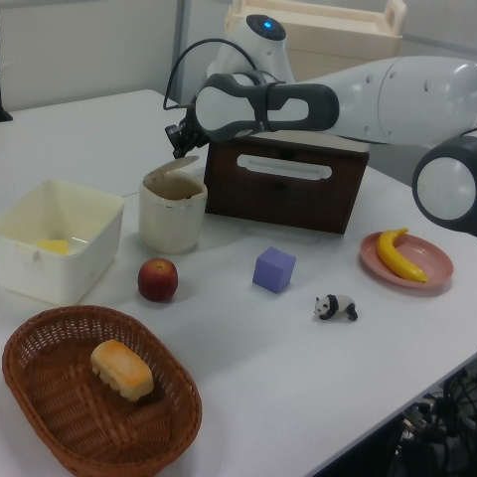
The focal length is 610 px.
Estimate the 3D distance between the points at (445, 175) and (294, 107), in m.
0.241
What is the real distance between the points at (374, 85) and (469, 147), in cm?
16.5
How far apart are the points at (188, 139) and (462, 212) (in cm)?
62.2
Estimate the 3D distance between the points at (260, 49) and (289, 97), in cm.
16.8
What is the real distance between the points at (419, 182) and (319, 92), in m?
0.192
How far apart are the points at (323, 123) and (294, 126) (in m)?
0.043
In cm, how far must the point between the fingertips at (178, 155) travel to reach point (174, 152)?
1.8
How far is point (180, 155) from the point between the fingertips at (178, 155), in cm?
2.0
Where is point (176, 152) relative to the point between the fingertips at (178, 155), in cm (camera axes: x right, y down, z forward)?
-0.5, -0.3, -2.3
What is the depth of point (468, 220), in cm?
63.7
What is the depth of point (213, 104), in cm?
91.0
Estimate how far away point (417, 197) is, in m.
0.676
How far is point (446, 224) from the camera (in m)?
0.657
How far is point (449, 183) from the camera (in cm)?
63.1
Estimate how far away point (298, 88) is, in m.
0.806
